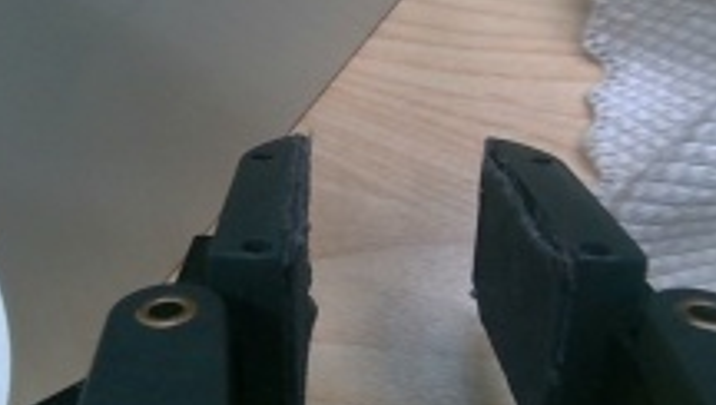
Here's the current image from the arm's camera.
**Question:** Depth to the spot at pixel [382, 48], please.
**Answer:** 15.9 centimeters.

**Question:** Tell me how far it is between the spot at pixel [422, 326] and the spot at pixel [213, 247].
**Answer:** 5.9 centimeters.

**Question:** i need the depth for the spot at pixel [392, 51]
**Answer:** 15.8 centimeters.

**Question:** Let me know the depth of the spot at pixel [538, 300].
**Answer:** 7.8 centimeters.

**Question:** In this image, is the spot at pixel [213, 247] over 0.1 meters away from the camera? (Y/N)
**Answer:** N.

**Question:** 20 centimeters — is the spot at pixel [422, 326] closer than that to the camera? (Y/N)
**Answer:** Y.

